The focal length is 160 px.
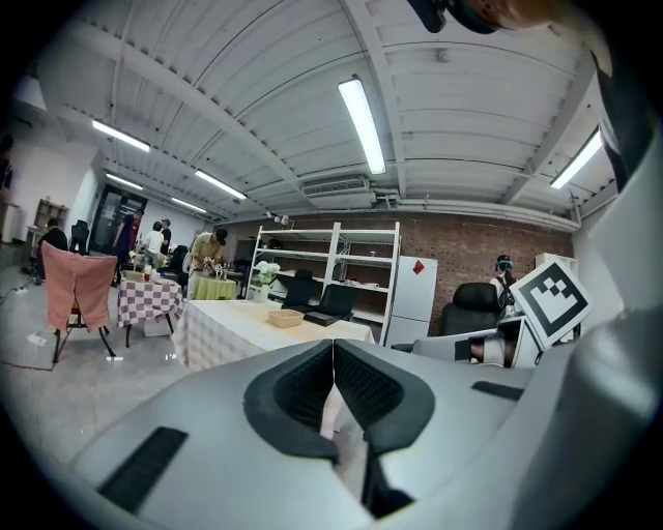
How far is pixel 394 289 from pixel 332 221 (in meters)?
2.051

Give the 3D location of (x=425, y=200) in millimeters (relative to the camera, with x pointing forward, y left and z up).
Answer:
(2180, -1510, 1021)

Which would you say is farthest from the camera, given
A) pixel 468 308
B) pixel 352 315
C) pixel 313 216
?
pixel 313 216

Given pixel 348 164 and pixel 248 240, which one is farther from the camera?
pixel 248 240

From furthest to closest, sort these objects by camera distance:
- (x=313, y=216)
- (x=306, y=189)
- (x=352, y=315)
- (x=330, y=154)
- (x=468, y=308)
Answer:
(x=313, y=216) → (x=306, y=189) → (x=330, y=154) → (x=352, y=315) → (x=468, y=308)

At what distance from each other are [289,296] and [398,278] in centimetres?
163.9

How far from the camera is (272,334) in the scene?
524 millimetres

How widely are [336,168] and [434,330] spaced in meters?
3.177

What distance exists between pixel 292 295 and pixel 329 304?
0.649m

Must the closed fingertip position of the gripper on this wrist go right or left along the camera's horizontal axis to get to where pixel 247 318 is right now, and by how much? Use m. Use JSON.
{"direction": "left", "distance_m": 0.386}

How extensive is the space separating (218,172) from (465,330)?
464.1 cm

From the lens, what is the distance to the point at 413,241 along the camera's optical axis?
2.564 meters

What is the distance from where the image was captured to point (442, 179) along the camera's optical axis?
202.5 centimetres

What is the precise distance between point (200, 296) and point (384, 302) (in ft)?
9.390

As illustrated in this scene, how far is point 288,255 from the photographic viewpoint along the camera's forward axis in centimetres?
324.2

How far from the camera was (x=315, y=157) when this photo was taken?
7.362ft

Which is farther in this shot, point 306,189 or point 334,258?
point 306,189

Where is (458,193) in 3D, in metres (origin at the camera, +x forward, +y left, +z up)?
(2.172, -2.258, 1.258)

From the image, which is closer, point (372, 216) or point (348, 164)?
point (348, 164)

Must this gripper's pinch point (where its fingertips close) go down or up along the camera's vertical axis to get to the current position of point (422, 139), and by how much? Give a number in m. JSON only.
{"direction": "up", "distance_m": 1.615}

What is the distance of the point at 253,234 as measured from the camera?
452.4 centimetres

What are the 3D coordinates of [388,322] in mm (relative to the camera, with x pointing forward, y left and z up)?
(2017, -805, -819)

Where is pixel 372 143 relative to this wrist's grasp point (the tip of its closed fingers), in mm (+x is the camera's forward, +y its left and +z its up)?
(1265, -428, 1326)

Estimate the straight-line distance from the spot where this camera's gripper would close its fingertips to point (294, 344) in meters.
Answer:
0.458

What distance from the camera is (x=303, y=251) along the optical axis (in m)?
3.551

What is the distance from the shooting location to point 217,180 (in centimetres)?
247.0

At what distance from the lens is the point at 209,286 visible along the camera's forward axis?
5.971 ft
